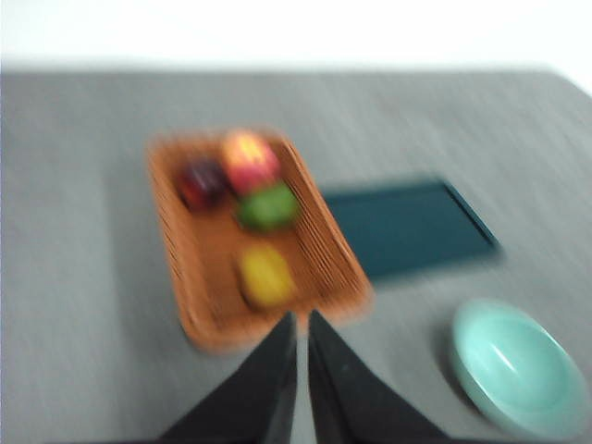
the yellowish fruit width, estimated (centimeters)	5.2
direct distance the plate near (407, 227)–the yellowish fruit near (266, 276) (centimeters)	25.7
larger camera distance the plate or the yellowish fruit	plate
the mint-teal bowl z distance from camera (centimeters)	46.8
